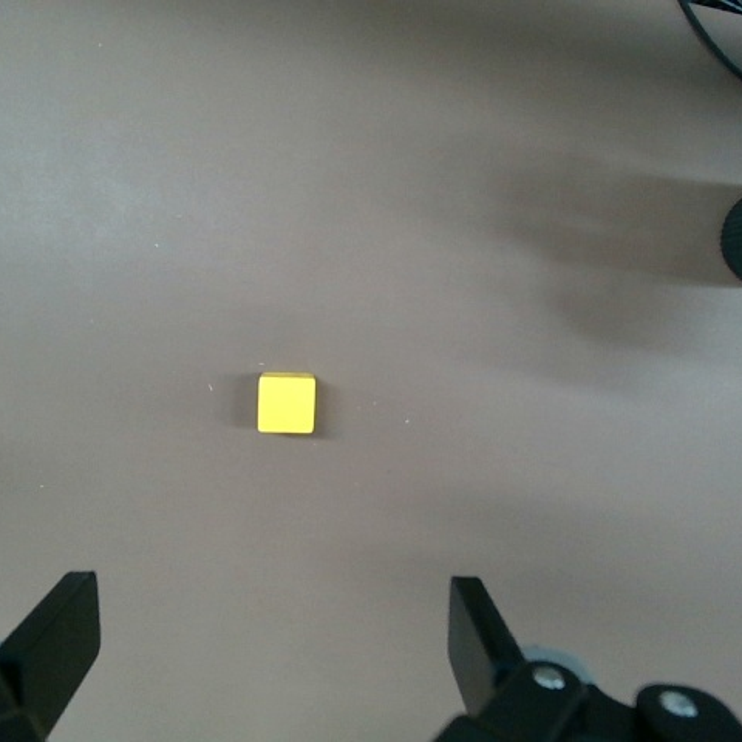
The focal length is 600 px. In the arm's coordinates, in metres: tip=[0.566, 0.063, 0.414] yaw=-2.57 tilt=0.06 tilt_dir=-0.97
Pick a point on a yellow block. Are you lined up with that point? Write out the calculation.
Yellow block: pixel (286, 394)
Spot straight below the gripper: (304, 417)
Gap right in the picture ≈ -0.015 m
Gap up in the picture ≈ 0.021 m
Picture right, in the arm's axes = (cos(yaw), sin(yaw)) = (cos(-2.57), sin(-2.57)) = (-0.841, -0.541)
Picture up, in the arm's axes = (-sin(yaw), cos(yaw)) = (0.541, -0.841)
Move = gap right * picture right + gap up * picture up = -0.015 * (-0.841, -0.541) + 0.021 * (0.541, -0.841) = (0.024, -0.010) m
New position = tip + move = (0.566, 0.063) + (0.024, -0.010) = (0.590, 0.053) m
Length of the move = sqrt(0.024^2 + (-0.010)^2) = 0.026 m
Lined up (within 0.02 m)? 0.026 >= 0.02, so no
